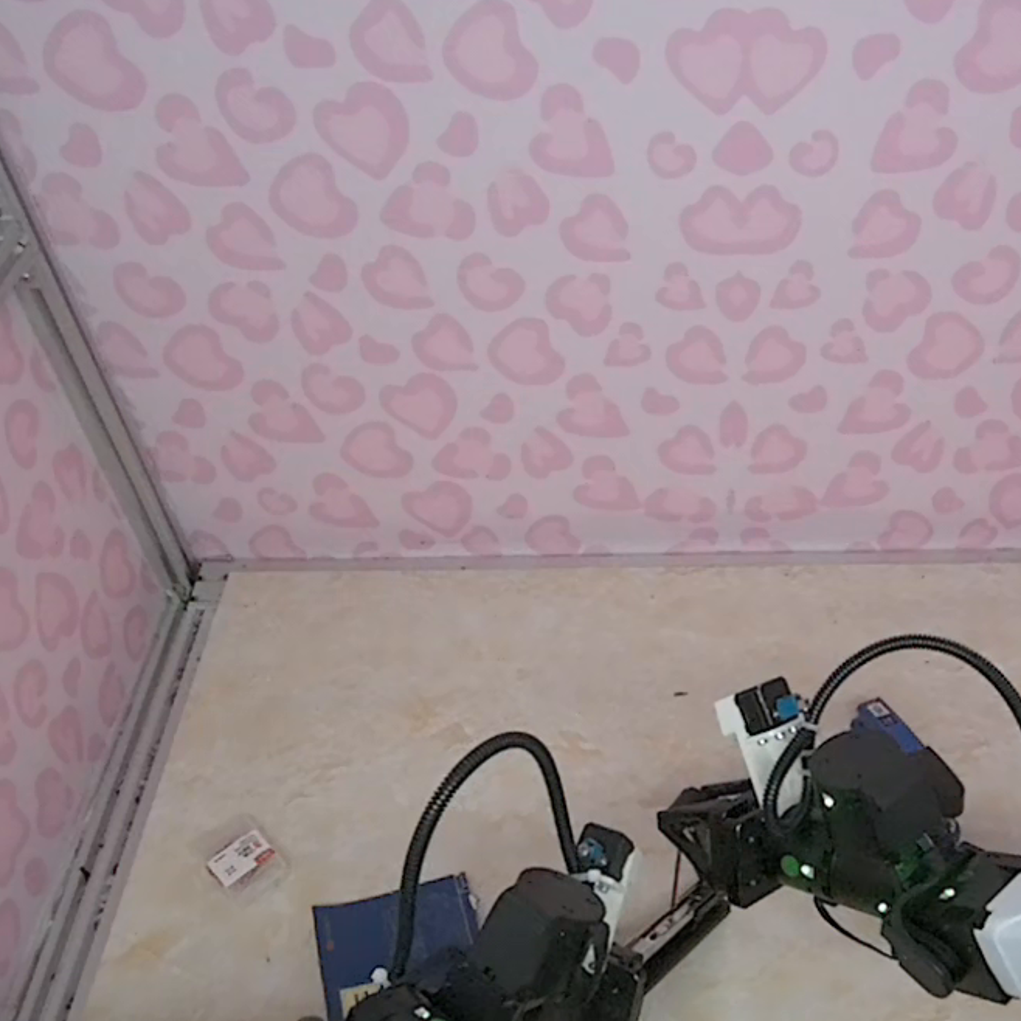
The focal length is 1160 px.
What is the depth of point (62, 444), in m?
1.06
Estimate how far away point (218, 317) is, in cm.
103.5
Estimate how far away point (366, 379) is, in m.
1.09
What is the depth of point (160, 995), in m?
0.93
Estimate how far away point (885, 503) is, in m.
1.21
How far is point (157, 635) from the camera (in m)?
1.23
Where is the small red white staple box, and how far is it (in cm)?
(245, 855), 97.2 cm
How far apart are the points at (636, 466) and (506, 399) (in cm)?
14.6
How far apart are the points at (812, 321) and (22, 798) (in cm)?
80.5
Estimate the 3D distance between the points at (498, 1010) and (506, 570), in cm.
65.8
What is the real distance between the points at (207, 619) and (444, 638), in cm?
25.4
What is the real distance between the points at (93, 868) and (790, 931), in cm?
62.2
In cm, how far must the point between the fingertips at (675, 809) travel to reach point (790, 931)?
17.8
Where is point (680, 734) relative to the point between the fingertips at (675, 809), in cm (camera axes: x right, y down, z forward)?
0.5, -4.2, 21.8
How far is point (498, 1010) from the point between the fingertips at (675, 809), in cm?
25.4
